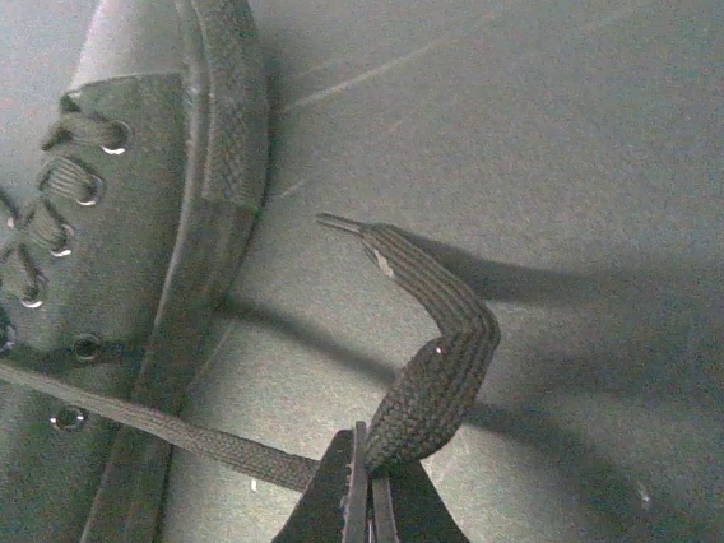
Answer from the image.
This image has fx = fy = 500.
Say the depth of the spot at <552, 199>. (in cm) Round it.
12 centimetres
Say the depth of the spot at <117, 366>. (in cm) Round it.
14 centimetres
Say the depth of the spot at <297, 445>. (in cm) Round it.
15 centimetres
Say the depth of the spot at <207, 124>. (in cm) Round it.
15 centimetres
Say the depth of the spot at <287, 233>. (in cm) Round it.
16 centimetres
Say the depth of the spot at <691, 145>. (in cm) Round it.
11 centimetres
